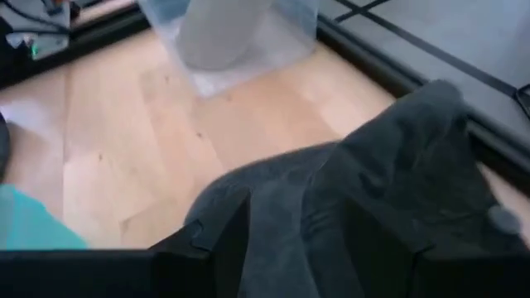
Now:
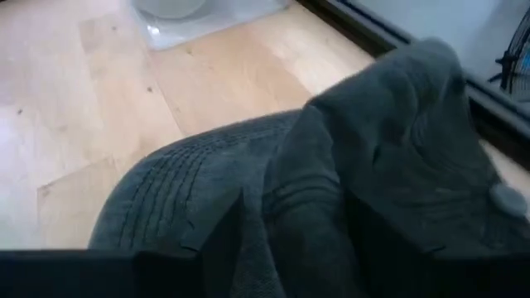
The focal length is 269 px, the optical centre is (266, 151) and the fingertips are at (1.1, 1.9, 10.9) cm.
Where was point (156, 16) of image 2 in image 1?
[201, 67]
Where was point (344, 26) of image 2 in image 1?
[367, 70]
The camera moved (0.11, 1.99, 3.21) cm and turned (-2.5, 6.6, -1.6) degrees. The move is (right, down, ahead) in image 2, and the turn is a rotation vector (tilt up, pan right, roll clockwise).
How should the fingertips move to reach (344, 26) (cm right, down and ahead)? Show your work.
Match in image 1: (367, 70)
Lens distortion: small
Corrected for the turn = (367, 70) rotated by (2.5, -6.6, 1.6) degrees = (336, 63)
Disparity in y = 63 − 26 = 37 px
Pixels from centre = 63 − 151 = -88 px
Depth = (focal length × move down − pixels from centre × move ahead) ÷ disparity = (269 × 1.99 − (-88) × 3.21) ÷ 37 = (535.31 − (-282.48)) ÷ 37 = 817.79 ÷ 37 = 22.1 cm
Right of the camera ≈ 6.5 cm
Down from the camera ≈ -10.4 cm
From the fingertips = (right, down, depth) − fingertips = (6.5, -10.4, 22.1) − (1.1, 1.9, 10.9) = (5.4, -12.3, 11.2) cm
Between the fingers? no
